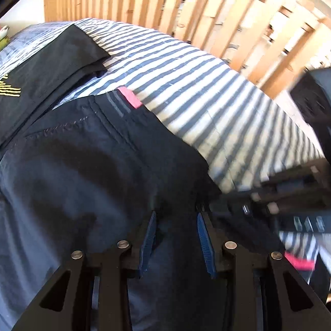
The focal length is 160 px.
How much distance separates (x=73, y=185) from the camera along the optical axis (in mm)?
140

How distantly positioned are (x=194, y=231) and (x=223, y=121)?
16.6 cm

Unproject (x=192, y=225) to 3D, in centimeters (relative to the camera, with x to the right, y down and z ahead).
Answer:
(2.7, 6.0, 14.8)

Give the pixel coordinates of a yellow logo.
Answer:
[7,90]

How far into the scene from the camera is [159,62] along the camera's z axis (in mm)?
260

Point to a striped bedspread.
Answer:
[202,97]

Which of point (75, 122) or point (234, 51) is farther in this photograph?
point (234, 51)

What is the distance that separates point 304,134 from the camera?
0.884 ft

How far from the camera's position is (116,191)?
148mm

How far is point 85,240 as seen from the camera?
0.413 ft

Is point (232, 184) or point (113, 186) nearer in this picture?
point (113, 186)

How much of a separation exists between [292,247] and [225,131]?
0.219 metres

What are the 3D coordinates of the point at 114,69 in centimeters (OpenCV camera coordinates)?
(-9.7, -17.7, 23.9)

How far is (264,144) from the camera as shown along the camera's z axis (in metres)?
0.220

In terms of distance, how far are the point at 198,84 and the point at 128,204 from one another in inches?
8.84

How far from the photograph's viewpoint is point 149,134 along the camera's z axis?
0.175 meters

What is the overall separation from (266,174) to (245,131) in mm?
76

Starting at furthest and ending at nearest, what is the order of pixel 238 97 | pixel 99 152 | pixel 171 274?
1. pixel 238 97
2. pixel 99 152
3. pixel 171 274

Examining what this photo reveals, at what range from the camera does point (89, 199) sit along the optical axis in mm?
140
